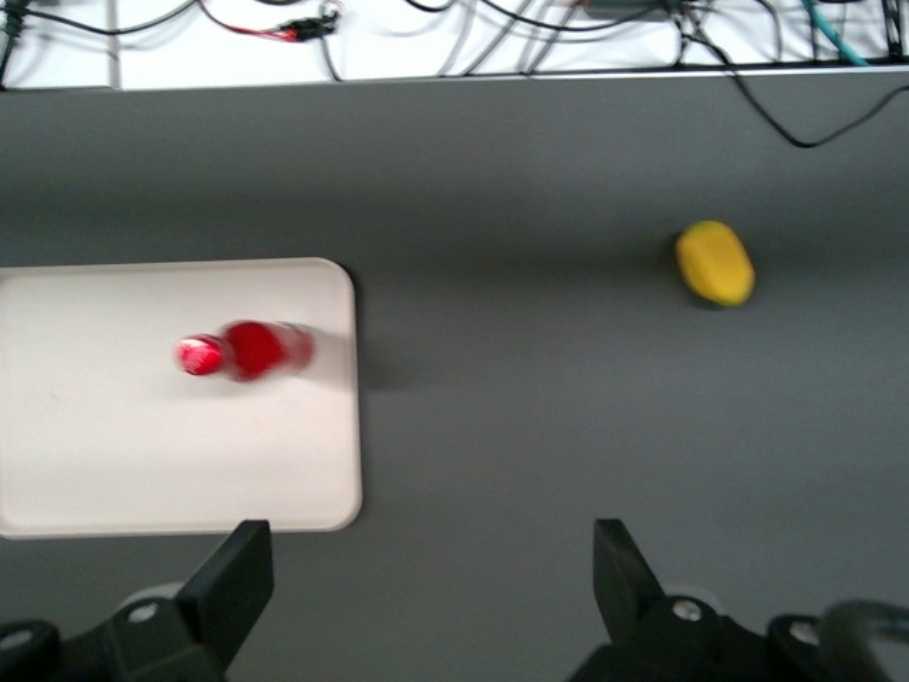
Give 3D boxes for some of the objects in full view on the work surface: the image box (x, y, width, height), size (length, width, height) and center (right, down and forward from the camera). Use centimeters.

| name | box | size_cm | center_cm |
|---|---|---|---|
| yellow lemon | [676, 220, 80, 87] | [8.2, 5.2, 4.7] | [24.2, -7.1, 51.7] |

